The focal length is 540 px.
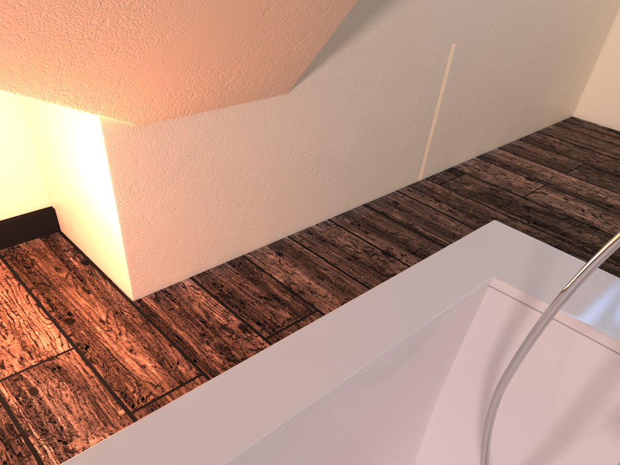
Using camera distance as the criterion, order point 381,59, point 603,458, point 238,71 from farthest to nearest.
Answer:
1. point 381,59
2. point 238,71
3. point 603,458

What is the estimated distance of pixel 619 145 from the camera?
3.04 m

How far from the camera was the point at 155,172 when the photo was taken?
145 centimetres

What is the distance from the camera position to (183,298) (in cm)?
168

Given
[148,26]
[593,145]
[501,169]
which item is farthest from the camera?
[593,145]

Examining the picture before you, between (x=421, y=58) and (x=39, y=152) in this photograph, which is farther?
(x=421, y=58)

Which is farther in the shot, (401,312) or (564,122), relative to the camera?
(564,122)

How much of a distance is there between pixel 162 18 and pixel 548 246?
0.79 meters

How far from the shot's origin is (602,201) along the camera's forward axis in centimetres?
244

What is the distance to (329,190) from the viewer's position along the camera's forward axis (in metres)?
2.03

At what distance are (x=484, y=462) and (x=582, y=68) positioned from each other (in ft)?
10.1

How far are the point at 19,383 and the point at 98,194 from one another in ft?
1.74

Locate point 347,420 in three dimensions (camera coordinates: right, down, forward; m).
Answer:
(0.04, 0.20, 0.63)

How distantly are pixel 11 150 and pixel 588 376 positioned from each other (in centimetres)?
171

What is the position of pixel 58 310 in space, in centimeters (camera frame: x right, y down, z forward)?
(-75, 17, 159)

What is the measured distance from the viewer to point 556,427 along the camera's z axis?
727mm

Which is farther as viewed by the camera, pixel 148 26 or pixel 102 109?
pixel 102 109

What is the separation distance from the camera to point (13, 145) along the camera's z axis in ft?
5.54

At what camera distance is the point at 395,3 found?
5.76ft

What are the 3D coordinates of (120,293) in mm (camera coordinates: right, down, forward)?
(-590, 125, 1673)

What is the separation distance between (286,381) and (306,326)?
3.4 inches

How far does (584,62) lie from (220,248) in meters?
2.51

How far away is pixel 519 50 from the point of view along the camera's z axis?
8.13ft
